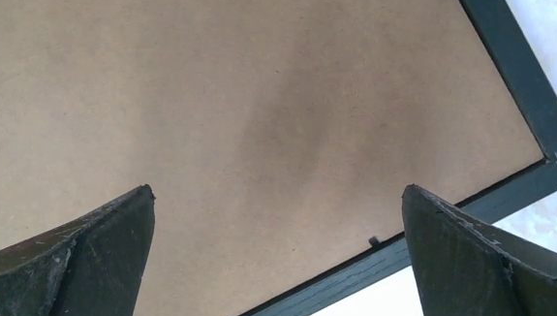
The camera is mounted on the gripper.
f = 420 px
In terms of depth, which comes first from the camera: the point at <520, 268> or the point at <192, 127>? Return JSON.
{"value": "point at <520, 268>"}

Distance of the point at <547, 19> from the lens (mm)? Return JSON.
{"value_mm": 190}

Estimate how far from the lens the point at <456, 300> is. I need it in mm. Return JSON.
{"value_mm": 103}

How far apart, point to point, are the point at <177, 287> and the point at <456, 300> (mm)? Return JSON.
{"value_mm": 183}

